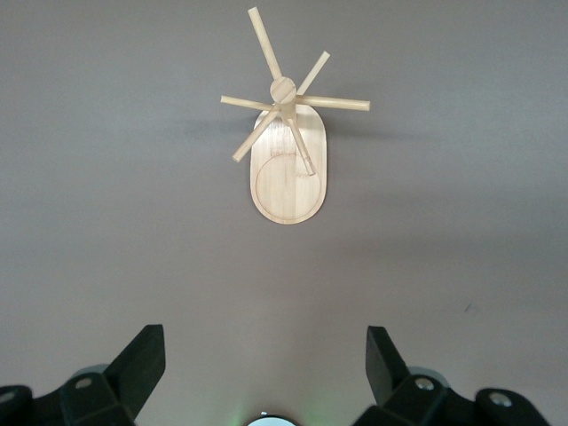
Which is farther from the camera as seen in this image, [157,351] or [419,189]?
[419,189]

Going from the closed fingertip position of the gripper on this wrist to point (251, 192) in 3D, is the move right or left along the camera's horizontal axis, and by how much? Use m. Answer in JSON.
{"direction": "left", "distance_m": 0.055}

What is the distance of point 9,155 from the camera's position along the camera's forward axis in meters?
0.635

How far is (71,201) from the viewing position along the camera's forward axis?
2.128 feet

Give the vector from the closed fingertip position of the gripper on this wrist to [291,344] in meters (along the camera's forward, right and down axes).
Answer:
(0.526, 0.020, 0.195)

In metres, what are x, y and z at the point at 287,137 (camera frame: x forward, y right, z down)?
(0.610, 0.000, -0.141)

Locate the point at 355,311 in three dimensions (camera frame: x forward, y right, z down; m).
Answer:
(0.675, 0.135, 0.187)

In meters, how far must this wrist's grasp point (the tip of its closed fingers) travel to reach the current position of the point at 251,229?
0.491

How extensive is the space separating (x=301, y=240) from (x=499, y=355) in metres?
0.464

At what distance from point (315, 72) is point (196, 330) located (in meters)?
0.530

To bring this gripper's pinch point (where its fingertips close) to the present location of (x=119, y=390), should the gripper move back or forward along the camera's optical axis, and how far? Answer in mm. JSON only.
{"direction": "back", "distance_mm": 51}

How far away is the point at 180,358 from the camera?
0.702m

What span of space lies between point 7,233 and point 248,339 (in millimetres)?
514

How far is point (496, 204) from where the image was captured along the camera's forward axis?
631 mm

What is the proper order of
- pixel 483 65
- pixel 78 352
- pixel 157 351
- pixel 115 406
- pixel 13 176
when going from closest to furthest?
pixel 115 406
pixel 157 351
pixel 483 65
pixel 13 176
pixel 78 352

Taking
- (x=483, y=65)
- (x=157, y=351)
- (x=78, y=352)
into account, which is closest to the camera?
(x=157, y=351)

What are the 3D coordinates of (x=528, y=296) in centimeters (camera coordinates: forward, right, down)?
(66.1, 46.9, 15.5)

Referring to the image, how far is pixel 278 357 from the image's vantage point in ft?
2.283

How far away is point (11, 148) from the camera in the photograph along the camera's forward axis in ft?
2.077

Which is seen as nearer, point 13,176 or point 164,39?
point 164,39

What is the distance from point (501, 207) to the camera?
2.071 feet

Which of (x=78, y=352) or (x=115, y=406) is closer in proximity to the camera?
(x=115, y=406)

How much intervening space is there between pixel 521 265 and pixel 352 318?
0.336m

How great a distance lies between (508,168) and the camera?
0.618 m

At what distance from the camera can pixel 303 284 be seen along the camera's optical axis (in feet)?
2.189

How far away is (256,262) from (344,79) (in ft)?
1.210
